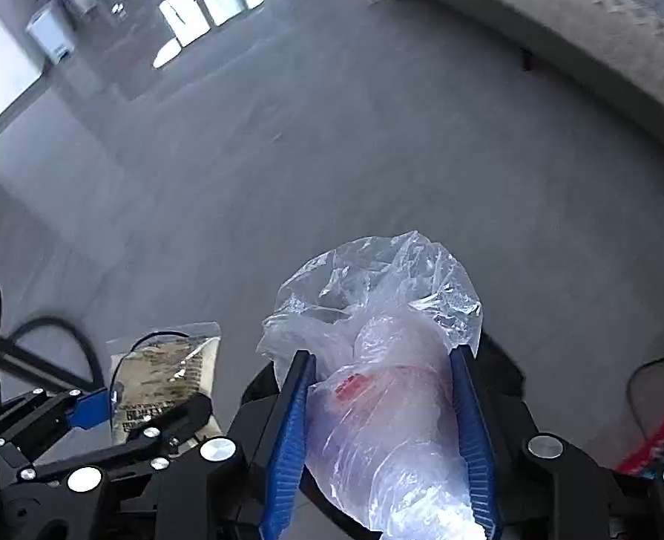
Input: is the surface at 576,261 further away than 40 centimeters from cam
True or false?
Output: True.
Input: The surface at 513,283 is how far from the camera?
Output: 89.6 centimeters.
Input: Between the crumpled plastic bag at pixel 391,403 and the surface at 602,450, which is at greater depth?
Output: The surface at 602,450.
